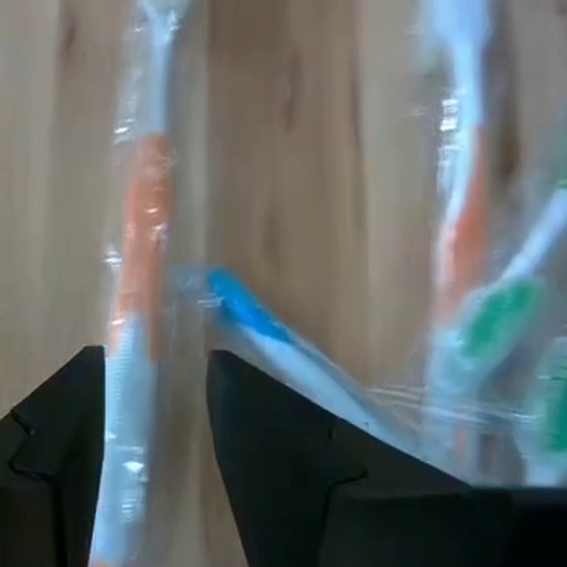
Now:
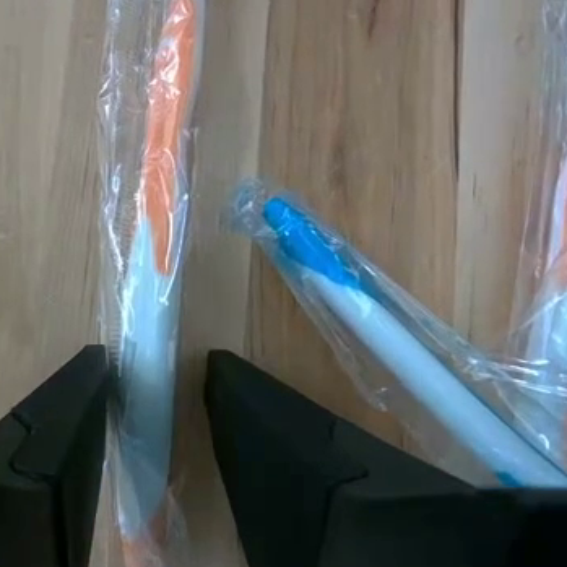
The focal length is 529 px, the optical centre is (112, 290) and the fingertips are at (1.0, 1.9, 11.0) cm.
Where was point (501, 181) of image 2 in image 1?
[397, 247]
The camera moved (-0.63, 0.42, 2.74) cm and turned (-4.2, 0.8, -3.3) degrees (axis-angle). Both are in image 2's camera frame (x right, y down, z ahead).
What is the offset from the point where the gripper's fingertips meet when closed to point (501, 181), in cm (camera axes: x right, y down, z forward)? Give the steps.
Match in image 1: (397, 247)
Lens distortion: small
With the camera's turn undone = (397, 247) rotated by (4.2, -0.8, 3.3) degrees = (393, 224)
Parallax in x = 393 - 501 = -108 px
Pixels from centre = 393 - 112 = 281 px
Depth = (focal length * move right - pixels from centre * move ahead) / parallax = (529 * (-0.63) - 281 * 2.74) / (-108) = (-333.27 - 769.94) / (-108) = -1103.21 / (-108) = 10.2 cm
Right of the camera = (x - centre x) * depth / focal length = (501 - 112) * 10.2 / 529 = 7.5 cm
Down from the camera = (y - centre y) * depth / focal length = (181 - 290) * 10.2 / 529 = -2.1 cm
Offset = (right, down, depth) - fingertips = (7.5, -2.1, 10.2) - (1.0, 1.9, 11.0) = (6.5, -4.0, -0.8) cm
Between the fingers? no
